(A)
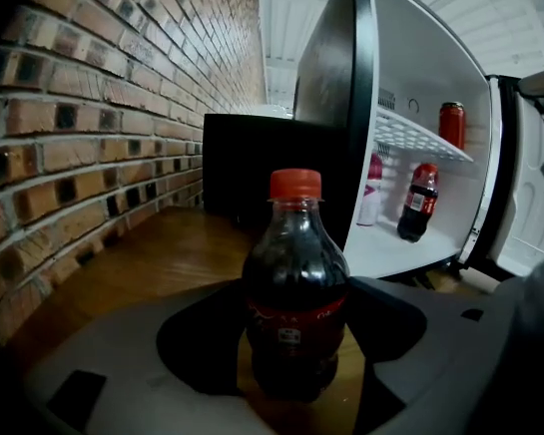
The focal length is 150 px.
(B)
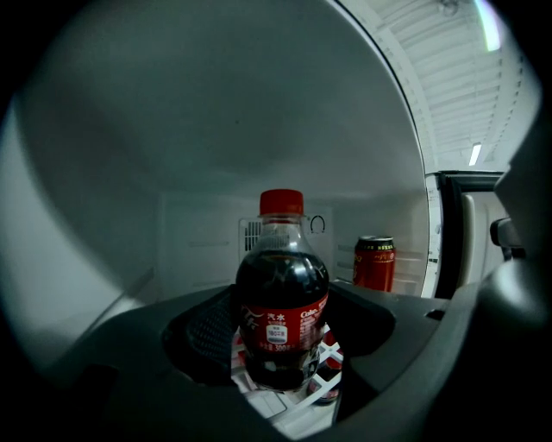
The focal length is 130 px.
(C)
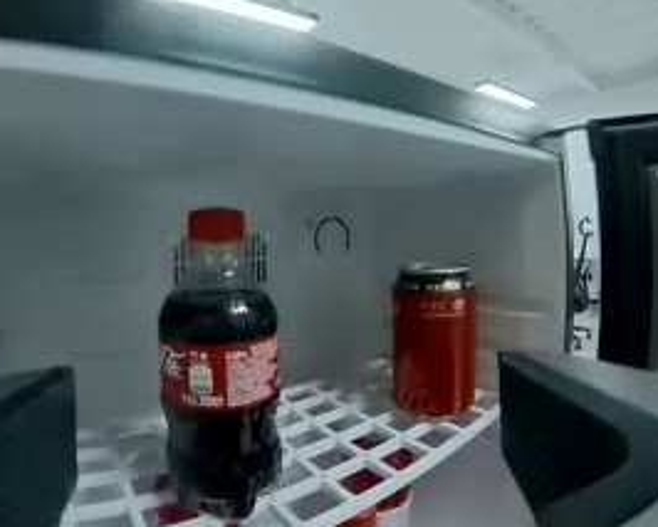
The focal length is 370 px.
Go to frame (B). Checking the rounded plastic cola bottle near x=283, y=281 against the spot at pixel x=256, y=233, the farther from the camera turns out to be the spot at pixel x=256, y=233.
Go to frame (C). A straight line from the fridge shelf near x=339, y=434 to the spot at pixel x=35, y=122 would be 26.4 centimeters long.
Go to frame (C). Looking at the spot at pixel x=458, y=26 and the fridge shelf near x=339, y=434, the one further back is the spot at pixel x=458, y=26.
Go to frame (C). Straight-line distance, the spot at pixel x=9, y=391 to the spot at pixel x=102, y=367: 22.1 centimeters.
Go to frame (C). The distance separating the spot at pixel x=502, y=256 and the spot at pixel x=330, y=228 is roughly 16.9 centimeters.
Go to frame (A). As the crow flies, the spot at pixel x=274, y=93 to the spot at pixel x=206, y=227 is 372.8 centimeters.
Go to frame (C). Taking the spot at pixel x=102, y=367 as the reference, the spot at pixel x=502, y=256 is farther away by 4.8 centimeters.
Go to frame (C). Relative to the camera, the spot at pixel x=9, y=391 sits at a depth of 6.6 centimeters.
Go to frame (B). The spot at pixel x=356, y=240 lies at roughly 25.5 centimeters from the camera.
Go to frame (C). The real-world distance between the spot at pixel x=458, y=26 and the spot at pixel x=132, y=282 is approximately 325.0 centimeters.
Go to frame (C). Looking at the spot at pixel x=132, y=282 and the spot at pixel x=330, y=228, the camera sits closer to the spot at pixel x=132, y=282.
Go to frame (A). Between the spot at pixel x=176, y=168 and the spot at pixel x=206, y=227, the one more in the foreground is the spot at pixel x=206, y=227.
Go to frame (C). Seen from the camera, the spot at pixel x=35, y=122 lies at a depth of 9.4 centimeters.
